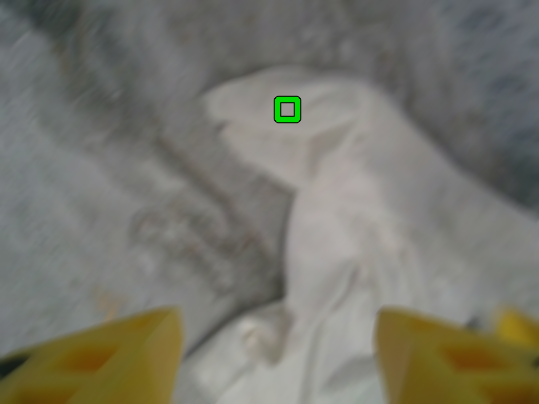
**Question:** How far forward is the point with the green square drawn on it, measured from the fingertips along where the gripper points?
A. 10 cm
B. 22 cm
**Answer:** B

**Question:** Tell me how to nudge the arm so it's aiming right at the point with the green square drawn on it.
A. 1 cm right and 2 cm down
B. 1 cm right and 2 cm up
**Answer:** B

